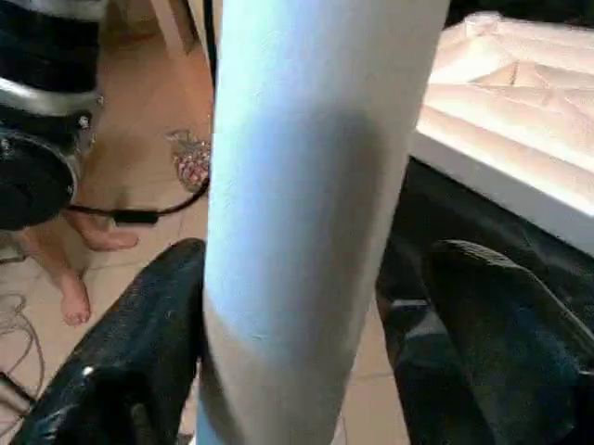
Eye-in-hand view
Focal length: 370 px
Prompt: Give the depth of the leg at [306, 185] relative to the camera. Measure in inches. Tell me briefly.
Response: The depth of the leg at [306, 185] is 2.2 in.

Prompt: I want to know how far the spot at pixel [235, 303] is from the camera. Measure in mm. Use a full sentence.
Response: The spot at pixel [235, 303] lies at roughly 67 mm from the camera.

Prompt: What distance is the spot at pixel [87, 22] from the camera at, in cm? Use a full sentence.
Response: The z-distance from the camera to the spot at pixel [87, 22] is 21.5 cm.

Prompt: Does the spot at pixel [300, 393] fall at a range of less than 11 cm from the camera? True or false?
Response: true

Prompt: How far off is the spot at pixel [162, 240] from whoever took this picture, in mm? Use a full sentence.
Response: From the viewpoint of this photo, the spot at pixel [162, 240] is 1745 mm away.

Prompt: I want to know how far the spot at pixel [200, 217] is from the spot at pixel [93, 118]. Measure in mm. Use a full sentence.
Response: The real-world distance between the spot at pixel [200, 217] and the spot at pixel [93, 118] is approximately 1632 mm.

